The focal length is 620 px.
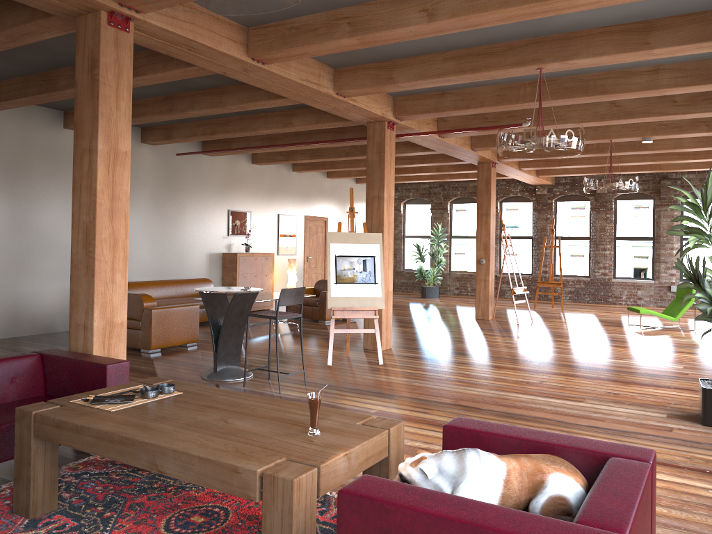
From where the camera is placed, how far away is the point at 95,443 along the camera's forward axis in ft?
9.15

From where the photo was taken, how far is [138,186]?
10690 mm

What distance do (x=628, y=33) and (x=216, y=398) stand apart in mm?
4581

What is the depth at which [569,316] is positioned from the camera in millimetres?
13016

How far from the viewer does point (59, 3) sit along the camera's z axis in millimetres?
4366

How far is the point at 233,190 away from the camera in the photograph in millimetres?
12767

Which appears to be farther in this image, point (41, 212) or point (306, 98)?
point (41, 212)

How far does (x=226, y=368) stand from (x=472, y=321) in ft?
21.0

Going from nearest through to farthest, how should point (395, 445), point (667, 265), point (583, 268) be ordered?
point (395, 445) < point (667, 265) < point (583, 268)

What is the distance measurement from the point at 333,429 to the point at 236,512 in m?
0.80

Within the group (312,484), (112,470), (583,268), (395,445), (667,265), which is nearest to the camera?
(312,484)

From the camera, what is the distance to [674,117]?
311 inches

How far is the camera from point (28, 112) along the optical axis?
900cm

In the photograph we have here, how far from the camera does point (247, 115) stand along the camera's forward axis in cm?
949

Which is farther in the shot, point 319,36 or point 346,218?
point 346,218

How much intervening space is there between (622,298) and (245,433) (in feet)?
47.2

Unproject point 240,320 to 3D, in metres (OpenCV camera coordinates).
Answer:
(-1.22, 0.87, 6.53)

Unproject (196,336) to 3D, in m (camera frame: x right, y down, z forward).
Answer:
(-2.17, 1.33, 8.37)

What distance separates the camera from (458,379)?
21.4 feet

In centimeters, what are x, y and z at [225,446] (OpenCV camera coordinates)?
(-54, 87, 257)

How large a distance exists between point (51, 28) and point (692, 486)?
5.67m

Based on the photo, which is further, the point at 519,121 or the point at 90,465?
the point at 519,121

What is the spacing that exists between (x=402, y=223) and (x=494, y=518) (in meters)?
16.8
